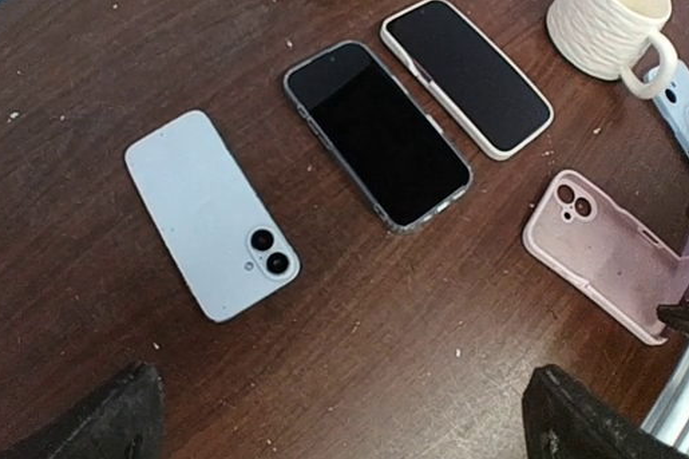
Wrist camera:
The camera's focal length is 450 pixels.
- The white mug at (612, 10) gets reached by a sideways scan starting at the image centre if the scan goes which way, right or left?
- Right.
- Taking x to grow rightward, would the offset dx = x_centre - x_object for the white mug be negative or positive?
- Negative.
